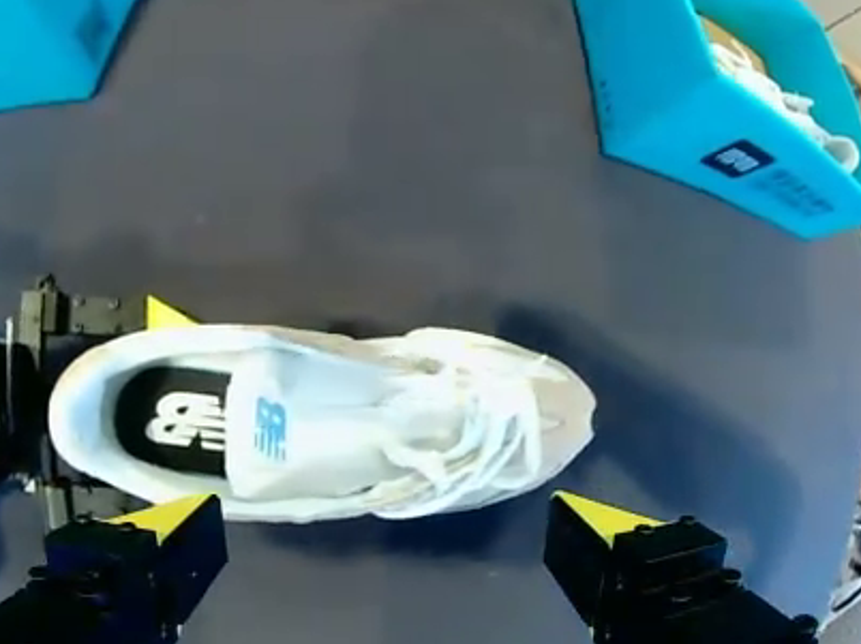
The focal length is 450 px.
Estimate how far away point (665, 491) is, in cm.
31.4
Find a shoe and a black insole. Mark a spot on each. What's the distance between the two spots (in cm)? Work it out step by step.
Shoe: pixel (298, 424), depth ≈ 17.8 cm
Black insole: pixel (170, 409), depth ≈ 21.8 cm
Gap in the image plane ≈ 7.9 cm
Depth gap = 21.8 − 17.8 = 4.0 cm
Distance = √(gap in the image plane² + depth gap²) = √(7.9² + 4.0²) = 8.9 cm
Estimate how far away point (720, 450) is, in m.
0.33
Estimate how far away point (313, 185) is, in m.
0.28
